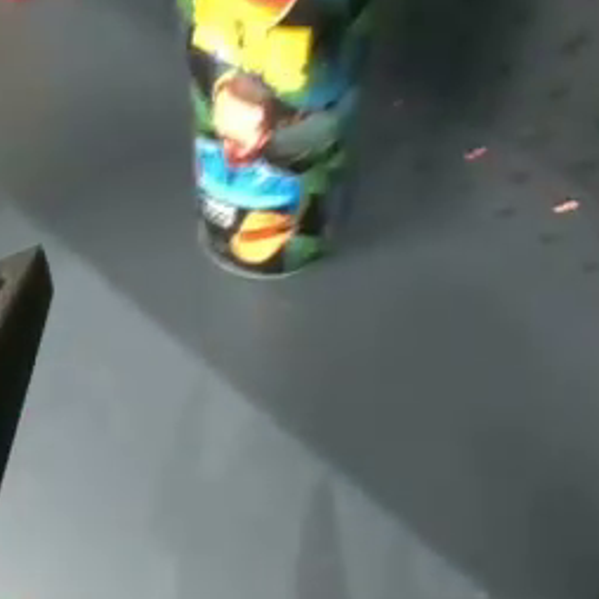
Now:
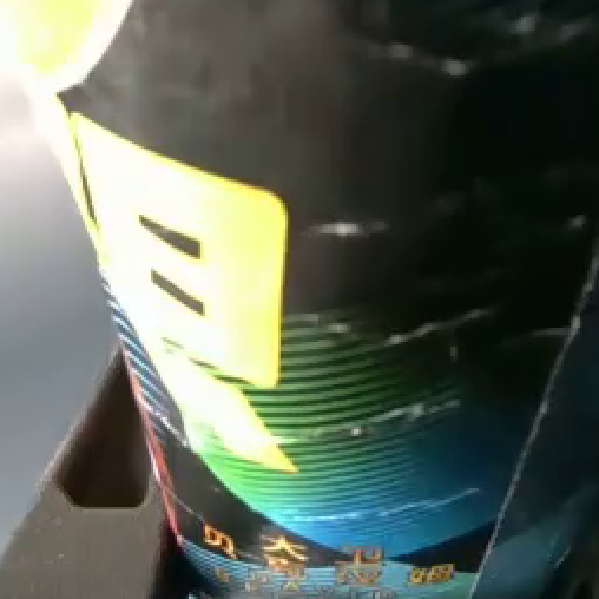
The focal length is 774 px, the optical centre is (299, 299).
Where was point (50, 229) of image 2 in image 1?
[45, 128]
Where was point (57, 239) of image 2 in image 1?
[52, 132]
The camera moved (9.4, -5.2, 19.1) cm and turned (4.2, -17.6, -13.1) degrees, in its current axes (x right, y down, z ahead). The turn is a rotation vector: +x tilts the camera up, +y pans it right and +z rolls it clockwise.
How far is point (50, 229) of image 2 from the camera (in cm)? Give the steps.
Match in image 1: (45, 128)
Lens distortion: small
Corrected for the turn = (45, 128) rotated by (-4.2, 17.6, 13.1) degrees = (327, 169)
Shift in x = 327 - 50 = 277 px
Pixels from centre = 327 - 299 = 28 px
Depth = (focal length · move right - pixels from centre · move ahead) / shift = (774 · 9.4 - 28 · 19.1) / 277 = (7275.6 - 534.8) / 277 = 6740.8 / 277 = 24.3 cm
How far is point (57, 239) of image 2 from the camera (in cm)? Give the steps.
Match in image 1: (52, 132)
Lens distortion: small
Corrected for the turn = (52, 132) rotated by (-4.2, 17.6, 13.1) degrees = (332, 174)
Shift in x = 332 - 57 = 275 px
Pixels from centre = 332 - 299 = 33 px
Depth = (focal length · move right - pixels from centre · move ahead) / shift = (774 · 9.4 - 33 · 19.1) / 275 = (7275.6 - 630.3) / 275 = 6645.3 / 275 = 24.2 cm
